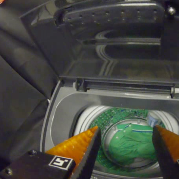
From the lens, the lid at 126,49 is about 17 cm away.
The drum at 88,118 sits 31 cm from the camera.
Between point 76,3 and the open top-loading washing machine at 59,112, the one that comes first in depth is point 76,3.
